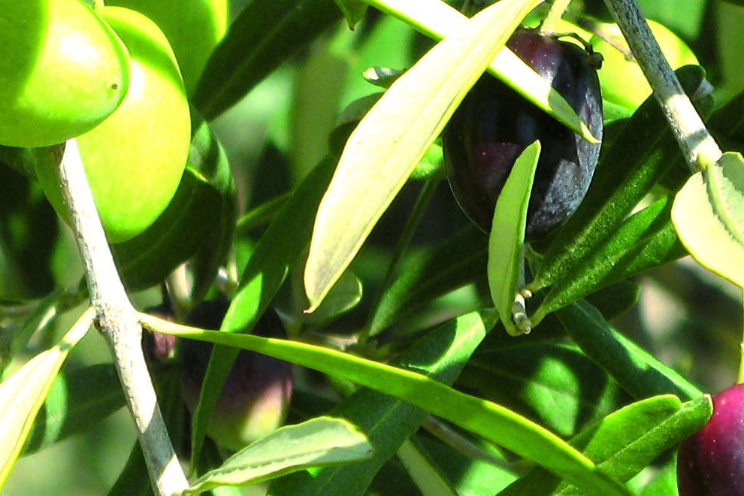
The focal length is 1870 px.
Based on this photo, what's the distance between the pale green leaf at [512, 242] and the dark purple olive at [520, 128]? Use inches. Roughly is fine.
1 inch.
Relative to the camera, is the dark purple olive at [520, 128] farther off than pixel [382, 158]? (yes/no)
Yes.
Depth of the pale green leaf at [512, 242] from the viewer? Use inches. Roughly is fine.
8 inches.
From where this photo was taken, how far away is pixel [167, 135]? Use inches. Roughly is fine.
8 inches.
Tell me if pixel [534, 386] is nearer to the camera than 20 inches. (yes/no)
Yes.
